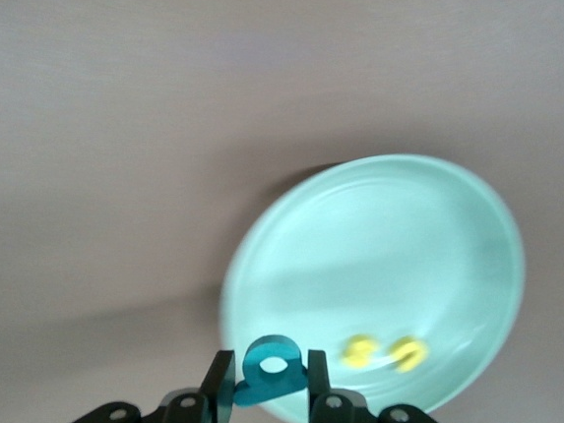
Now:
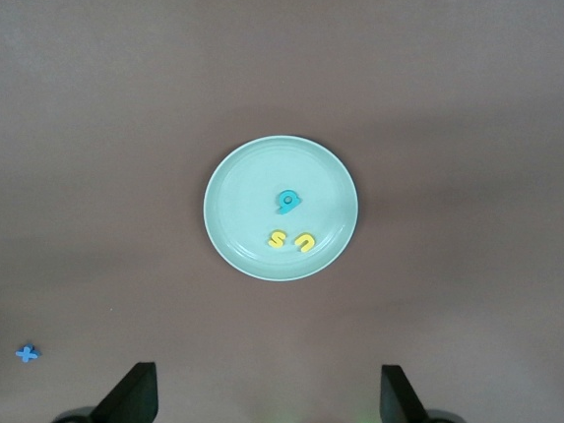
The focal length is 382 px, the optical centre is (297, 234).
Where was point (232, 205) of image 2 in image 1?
[276, 294]
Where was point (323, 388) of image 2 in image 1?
out of view
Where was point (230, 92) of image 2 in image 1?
[286, 67]
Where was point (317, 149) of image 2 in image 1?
[458, 184]
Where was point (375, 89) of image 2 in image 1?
[558, 71]
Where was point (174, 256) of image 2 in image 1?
[154, 394]
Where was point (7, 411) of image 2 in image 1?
out of view
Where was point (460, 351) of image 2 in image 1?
out of view
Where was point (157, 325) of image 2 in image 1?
out of view
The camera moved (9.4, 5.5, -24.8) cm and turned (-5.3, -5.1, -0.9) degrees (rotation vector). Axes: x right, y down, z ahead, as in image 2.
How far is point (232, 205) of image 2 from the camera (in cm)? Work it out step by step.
In image 1: (276, 294)
Lens distortion: small
Without the rotation = (276, 294) rotated by (5.3, 5.1, 0.9) degrees = (309, 258)
Disparity in x = 309 - 232 = 77 px
Pixels from centre = 309 - 297 = 12 px
Depth = (focal length * move right - pixels from centre * move ahead) / disparity = (382 * 9.4 - 12 * (-24.8)) / 77 = (3590.8 - (-297.6)) / 77 = 3888.4 / 77 = 50.5 cm
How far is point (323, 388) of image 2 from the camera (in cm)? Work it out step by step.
In image 1: out of view, so can't triangulate
Depth: about 64.8 cm
